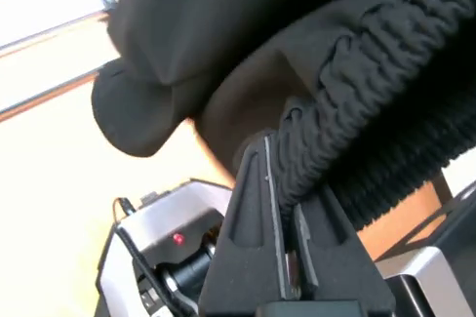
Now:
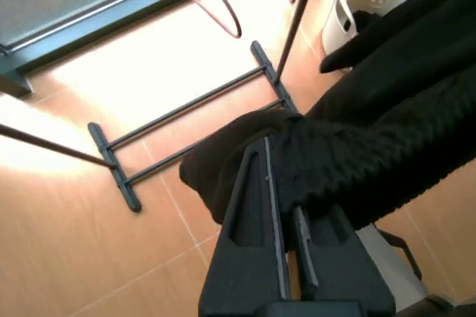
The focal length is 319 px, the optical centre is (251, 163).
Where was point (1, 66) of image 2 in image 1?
out of view
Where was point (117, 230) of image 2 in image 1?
out of view
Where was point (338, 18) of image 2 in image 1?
out of view
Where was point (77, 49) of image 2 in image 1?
out of view
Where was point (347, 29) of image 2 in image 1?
out of view
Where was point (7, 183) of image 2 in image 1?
out of view
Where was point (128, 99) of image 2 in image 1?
out of view
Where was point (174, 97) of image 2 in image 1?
out of view
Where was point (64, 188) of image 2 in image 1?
out of view
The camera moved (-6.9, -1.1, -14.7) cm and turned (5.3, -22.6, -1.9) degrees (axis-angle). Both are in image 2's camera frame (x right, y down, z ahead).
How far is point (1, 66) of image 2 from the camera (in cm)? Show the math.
Match in image 1: out of view, so can't triangulate
Depth by eye ~ 113.3 cm
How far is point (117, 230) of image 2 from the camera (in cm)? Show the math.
Match in image 1: out of view, so can't triangulate
Depth by eye ~ 123.0 cm
